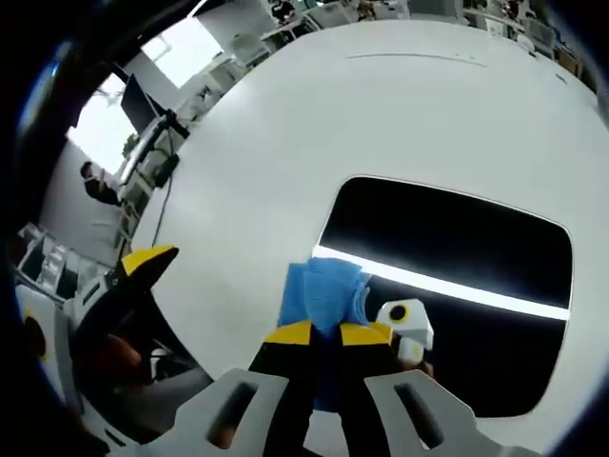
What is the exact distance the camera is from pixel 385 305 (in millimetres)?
118

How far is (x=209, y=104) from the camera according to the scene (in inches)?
132.23

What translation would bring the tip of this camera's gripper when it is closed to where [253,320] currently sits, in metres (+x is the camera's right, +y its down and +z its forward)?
(-0.066, 0.021, 0.029)

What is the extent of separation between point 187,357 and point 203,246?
0.157 metres

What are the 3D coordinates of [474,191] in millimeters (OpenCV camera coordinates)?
(129, -33, 124)

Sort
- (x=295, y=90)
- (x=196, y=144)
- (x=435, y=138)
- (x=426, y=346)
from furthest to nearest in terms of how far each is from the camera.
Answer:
1. (x=196, y=144)
2. (x=295, y=90)
3. (x=435, y=138)
4. (x=426, y=346)

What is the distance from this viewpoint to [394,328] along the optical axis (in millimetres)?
107

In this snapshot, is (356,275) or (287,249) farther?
(287,249)

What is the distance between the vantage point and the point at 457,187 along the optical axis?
0.433 ft

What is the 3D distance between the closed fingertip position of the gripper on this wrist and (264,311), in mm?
63

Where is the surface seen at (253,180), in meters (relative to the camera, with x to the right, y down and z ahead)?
(-0.076, -0.063, 0.228)

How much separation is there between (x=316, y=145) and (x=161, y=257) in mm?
190

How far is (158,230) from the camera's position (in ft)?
1.009

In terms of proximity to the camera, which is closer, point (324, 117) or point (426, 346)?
point (426, 346)

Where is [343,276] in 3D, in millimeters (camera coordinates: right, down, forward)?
(16, 25, 111)

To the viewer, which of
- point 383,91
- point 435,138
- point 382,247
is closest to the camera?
point 382,247

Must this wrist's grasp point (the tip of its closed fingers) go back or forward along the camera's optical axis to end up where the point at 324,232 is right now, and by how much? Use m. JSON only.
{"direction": "forward", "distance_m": 0.029}

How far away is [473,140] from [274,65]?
0.631m

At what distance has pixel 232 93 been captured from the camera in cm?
48.4

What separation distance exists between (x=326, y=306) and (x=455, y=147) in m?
0.180

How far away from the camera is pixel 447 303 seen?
103 mm

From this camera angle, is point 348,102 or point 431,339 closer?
point 431,339

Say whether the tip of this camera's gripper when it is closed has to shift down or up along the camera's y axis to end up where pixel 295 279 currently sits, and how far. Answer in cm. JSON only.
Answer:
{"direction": "up", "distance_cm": 2.8}

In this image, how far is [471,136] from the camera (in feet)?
0.461

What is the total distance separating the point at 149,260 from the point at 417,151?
0.238 metres

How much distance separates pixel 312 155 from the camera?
8.10 inches

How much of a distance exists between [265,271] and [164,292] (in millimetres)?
201
